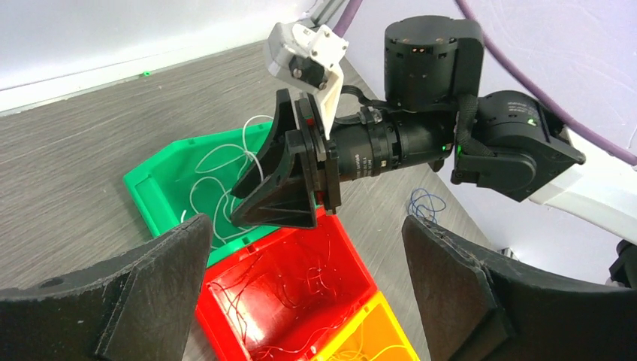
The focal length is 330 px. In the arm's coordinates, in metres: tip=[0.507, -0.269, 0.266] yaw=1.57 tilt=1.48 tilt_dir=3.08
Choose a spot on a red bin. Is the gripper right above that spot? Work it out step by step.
Red bin: at (218, 316)
Where the gripper would land: (176, 315)
Gap right in the picture ≈ 0.029 m
Gap up in the picture ≈ -0.005 m
Picture right, in the arm's axes = (cos(yaw), sin(yaw)) = (cos(1.57), sin(1.57)) = (0.001, 1.000)
Picture up, in the arm's axes = (-sin(yaw), cos(yaw)) = (-1.000, 0.001)
Move = gap right × picture right + gap up × picture up = 0.029 × (0.001, 1.000) + (-0.005) × (-1.000, 0.001) = (0.005, 0.029) m
New position = tip + move = (0.507, -0.269) + (0.005, 0.029) = (0.512, -0.240) m
Length of the move = √(0.005² + 0.029²) = 0.029 m
Lined up (within 0.02 m)? 0.029 ≥ 0.02, so no
